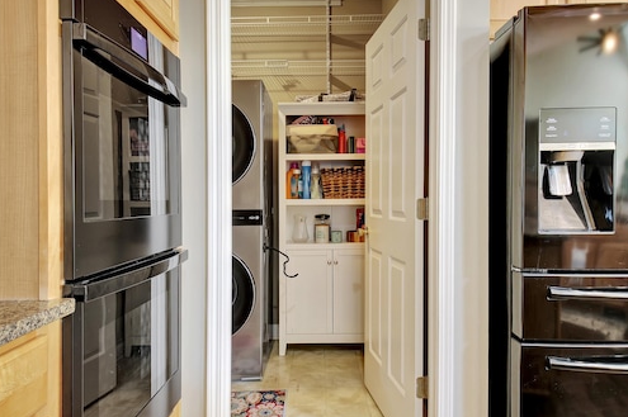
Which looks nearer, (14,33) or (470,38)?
(14,33)

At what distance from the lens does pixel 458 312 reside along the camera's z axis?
1.66 m

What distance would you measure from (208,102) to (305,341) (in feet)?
6.90

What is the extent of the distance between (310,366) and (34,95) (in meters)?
2.53

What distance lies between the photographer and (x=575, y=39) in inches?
55.0

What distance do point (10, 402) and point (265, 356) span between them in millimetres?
2466

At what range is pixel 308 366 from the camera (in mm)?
2972

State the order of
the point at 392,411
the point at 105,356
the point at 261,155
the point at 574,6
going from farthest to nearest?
the point at 261,155 > the point at 392,411 > the point at 574,6 > the point at 105,356

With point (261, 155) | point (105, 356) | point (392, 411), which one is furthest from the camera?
point (261, 155)

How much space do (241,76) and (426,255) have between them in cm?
261

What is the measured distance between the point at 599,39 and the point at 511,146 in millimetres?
426

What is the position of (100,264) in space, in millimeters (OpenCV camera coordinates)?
(-518, 136, 1042)

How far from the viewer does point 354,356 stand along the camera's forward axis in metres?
3.15

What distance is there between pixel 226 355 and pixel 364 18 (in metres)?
2.82

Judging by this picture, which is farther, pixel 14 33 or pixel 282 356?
pixel 282 356

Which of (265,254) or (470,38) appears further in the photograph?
(265,254)

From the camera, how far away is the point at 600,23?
138 centimetres

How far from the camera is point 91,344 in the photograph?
3.33 feet

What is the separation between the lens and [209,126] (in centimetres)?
167

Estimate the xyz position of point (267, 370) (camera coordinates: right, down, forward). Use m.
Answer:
(-0.32, 1.12, 2.92)

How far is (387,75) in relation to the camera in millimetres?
2173

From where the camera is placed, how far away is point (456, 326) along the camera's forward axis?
1663mm

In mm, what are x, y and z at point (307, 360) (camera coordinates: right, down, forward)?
(-45, 1109, 3087)
